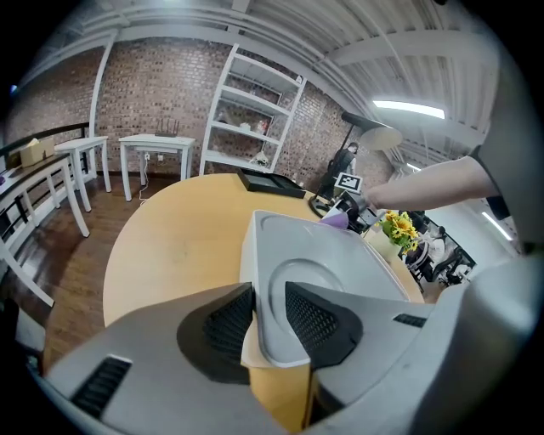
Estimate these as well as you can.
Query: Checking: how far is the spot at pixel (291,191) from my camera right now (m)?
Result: 0.584 metres.
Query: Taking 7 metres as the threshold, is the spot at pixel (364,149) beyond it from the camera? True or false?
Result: False.
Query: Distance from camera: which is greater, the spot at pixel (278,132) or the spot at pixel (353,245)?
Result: The spot at pixel (278,132).
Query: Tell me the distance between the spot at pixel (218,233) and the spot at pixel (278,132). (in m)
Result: 2.348 metres.
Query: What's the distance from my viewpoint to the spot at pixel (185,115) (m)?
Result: 1.447 metres.
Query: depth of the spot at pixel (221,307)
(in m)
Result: 0.065 metres.
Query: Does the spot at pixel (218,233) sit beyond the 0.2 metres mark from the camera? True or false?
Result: True.
